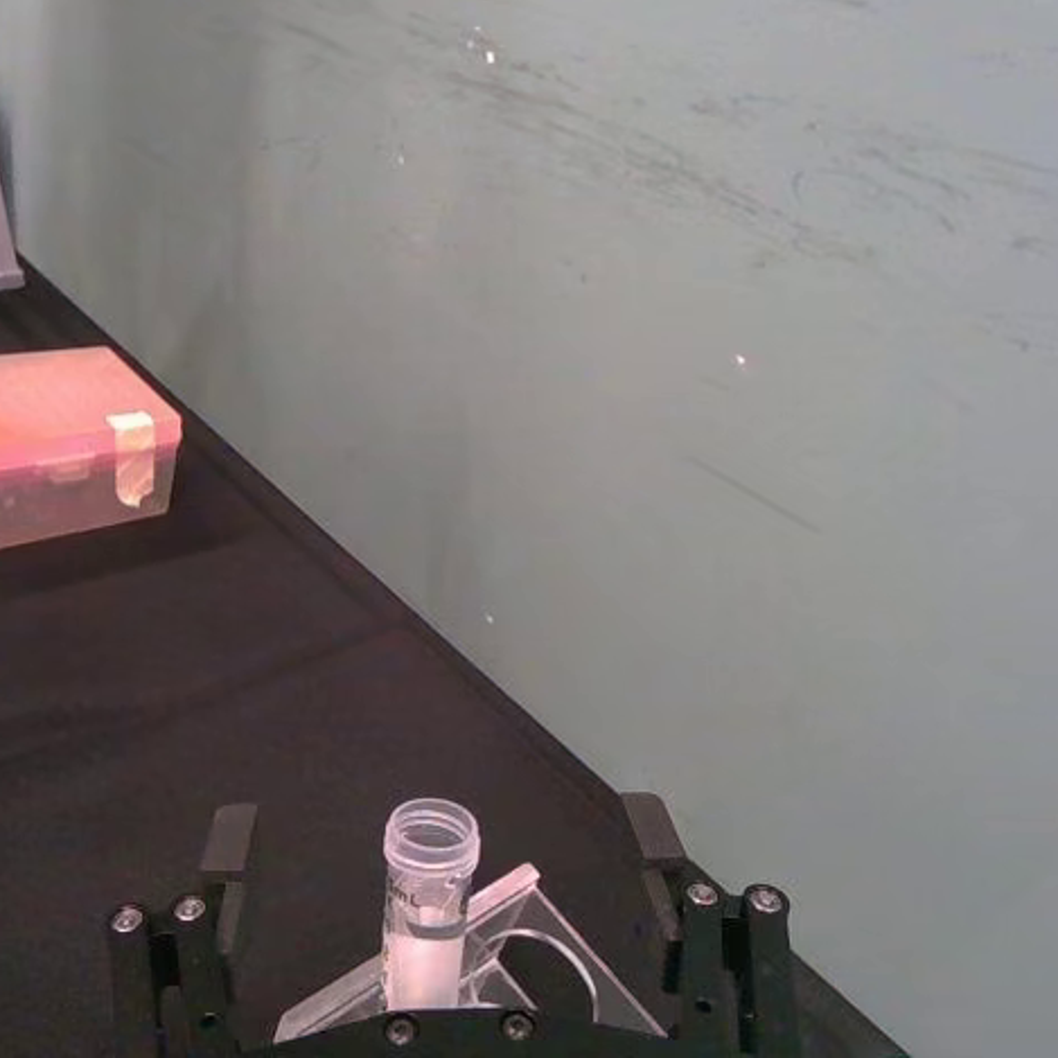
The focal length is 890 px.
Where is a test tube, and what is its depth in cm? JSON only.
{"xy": [431, 833], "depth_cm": 18.0}
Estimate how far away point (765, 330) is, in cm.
62.7
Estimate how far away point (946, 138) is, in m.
0.521
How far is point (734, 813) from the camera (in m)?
0.743
